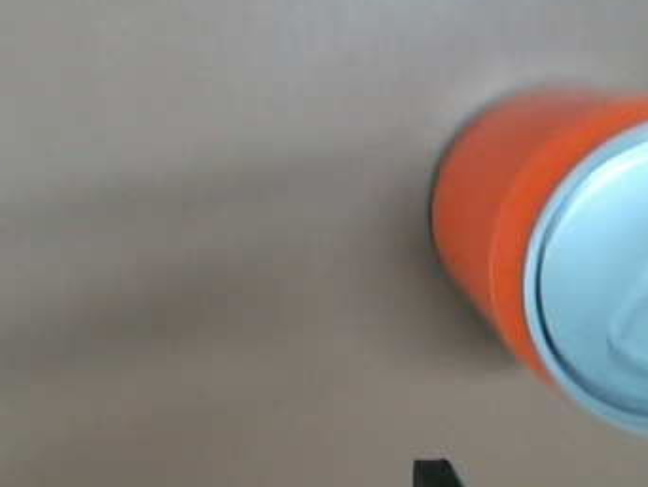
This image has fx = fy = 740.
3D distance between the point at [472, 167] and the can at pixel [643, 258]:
5.4 inches
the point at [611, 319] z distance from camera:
15.6 inches
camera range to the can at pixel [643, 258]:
15.2 inches
